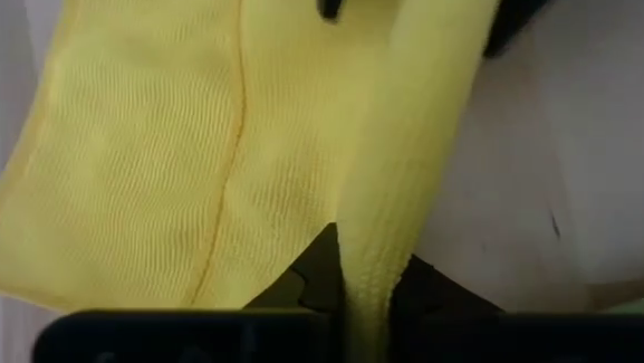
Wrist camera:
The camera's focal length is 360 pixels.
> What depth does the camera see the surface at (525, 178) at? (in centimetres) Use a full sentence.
From where the picture was taken, the surface at (525, 178) is about 11.7 cm away.
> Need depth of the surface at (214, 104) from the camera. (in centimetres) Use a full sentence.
The photo places the surface at (214, 104) at a depth of 13.3 cm.
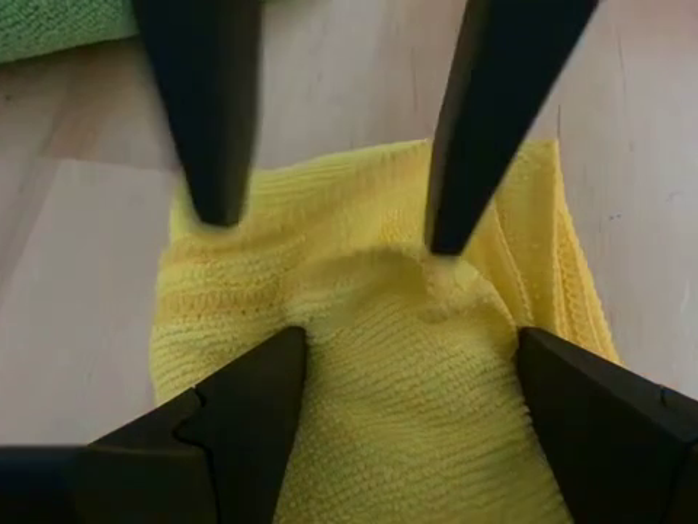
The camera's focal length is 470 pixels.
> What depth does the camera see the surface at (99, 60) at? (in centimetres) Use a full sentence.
From where the picture was taken, the surface at (99, 60) is about 15.2 cm away.
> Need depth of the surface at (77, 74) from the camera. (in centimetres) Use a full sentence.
The photo places the surface at (77, 74) at a depth of 14.9 cm.
